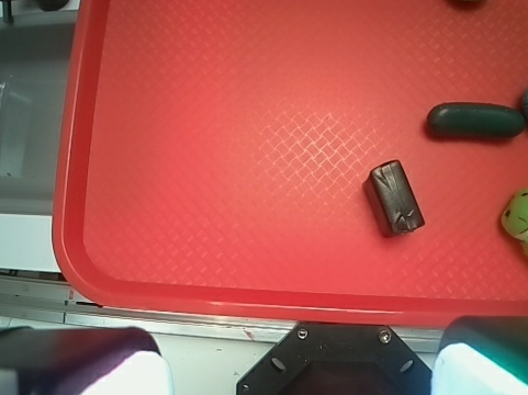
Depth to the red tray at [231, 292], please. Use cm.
Approximately 26.9 cm.
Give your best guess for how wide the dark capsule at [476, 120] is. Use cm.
Approximately 2.5 cm.
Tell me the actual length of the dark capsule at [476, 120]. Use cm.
Approximately 7.1 cm.
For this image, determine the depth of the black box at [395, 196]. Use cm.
Approximately 23.0 cm.
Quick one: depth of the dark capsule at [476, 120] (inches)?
Approximately 9.8 in.
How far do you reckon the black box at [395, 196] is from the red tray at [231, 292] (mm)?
Approximately 136 mm.
